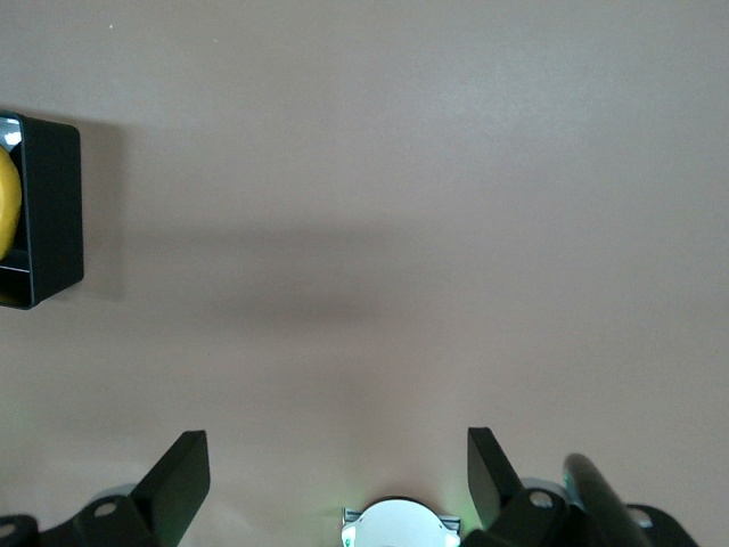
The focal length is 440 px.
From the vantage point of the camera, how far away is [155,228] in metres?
0.620

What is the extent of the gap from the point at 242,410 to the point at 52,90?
0.520 m

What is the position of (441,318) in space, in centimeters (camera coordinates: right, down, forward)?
(10.2, 5.9, 60.8)

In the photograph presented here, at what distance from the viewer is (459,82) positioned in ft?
1.737

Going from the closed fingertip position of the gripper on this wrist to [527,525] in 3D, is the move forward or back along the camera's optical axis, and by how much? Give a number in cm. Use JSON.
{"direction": "back", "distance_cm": 6.9}

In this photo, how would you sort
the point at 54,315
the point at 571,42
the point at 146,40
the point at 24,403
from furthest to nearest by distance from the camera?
the point at 24,403
the point at 54,315
the point at 146,40
the point at 571,42

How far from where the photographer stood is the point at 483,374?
622mm

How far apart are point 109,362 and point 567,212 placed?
2.310 feet

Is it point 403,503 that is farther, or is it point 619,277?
point 403,503

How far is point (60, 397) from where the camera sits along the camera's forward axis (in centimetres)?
71.3

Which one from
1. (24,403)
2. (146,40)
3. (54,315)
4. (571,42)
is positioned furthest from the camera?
(24,403)

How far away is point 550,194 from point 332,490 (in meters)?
0.551

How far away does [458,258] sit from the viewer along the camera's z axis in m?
0.584

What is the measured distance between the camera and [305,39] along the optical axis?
0.535 metres

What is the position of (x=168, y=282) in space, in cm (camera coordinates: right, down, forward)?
(-29.1, 1.0, 64.0)

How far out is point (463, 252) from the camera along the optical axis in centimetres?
58.1

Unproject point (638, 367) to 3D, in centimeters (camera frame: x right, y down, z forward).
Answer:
(36.9, 12.6, 59.5)

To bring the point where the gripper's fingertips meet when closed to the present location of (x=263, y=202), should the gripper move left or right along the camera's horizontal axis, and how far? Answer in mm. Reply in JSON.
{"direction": "left", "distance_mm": 129}

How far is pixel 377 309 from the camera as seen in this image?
0.614 meters

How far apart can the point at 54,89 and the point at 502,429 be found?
30.70 inches

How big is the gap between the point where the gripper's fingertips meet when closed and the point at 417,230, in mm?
440

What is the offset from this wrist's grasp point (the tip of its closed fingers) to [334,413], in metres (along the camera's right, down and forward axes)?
(-0.039, 0.148, 0.501)

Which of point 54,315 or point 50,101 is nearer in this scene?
point 50,101

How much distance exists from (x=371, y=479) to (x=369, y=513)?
2.12 inches

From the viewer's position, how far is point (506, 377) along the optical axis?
0.620 meters

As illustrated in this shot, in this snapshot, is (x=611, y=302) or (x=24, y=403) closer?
(x=611, y=302)

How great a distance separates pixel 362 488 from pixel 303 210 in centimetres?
44.4
